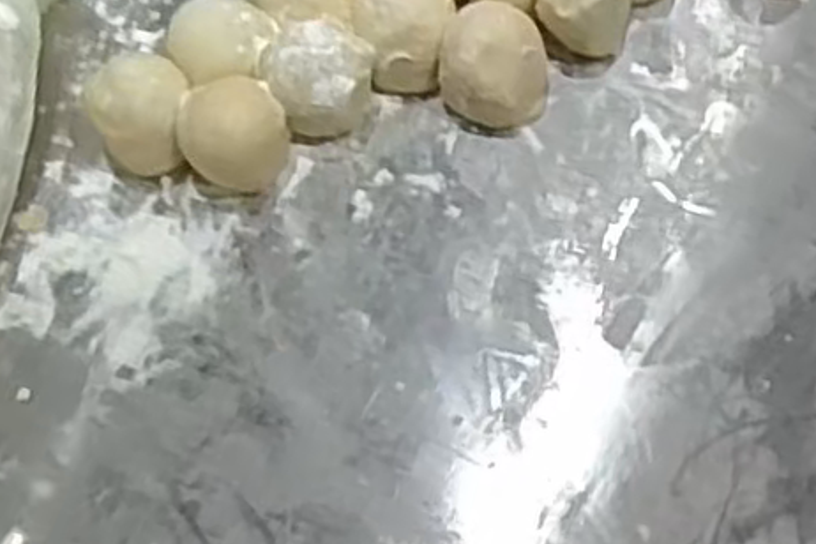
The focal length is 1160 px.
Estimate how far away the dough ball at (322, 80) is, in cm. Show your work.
Endpoints: (317, 18), (318, 143)
Physical size ≈ 5.2 cm
Size in pixels = sqrt((318 - 317)^2 + (143 - 18)^2) = 125 px
Distance = focal length * physical size / size in pixels = 1160 * 5.2 / 125 = 48.3 cm
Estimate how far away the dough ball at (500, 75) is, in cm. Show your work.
Endpoints: (492, 0), (492, 133)
Physical size ≈ 5.6 cm
Size in pixels = 133 - 0 = 133 px
Distance = focal length * physical size / size in pixels = 1160 * 5.6 / 133 = 48.8 cm
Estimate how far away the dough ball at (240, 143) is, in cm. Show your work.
Endpoints: (232, 75), (233, 196)
Physical size ≈ 5.0 cm
Size in pixels = sqrt((233 - 232)^2 + (196 - 75)^2) = 121 px
Distance = focal length * physical size / size in pixels = 1160 * 5.0 / 121 = 47.9 cm
